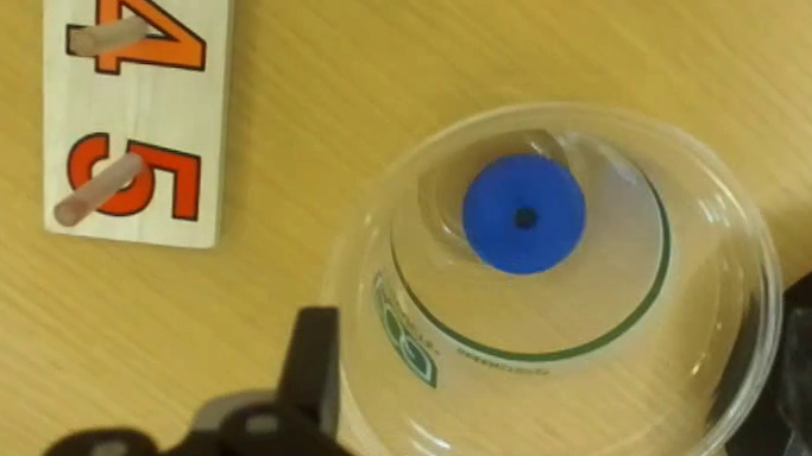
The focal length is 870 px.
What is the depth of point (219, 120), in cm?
26.4
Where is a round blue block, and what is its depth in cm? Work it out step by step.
Position in the image: (522, 203)
Edge pixels: (463, 214), (585, 214)
Size in the image = 585 - 463 = 122 px
Physical size ≈ 3.8 cm
Distance = focal length * physical size / size in the image = 870 * 3.8 / 122 = 27.1 cm
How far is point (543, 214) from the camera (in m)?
0.270
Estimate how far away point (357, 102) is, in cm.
27.4
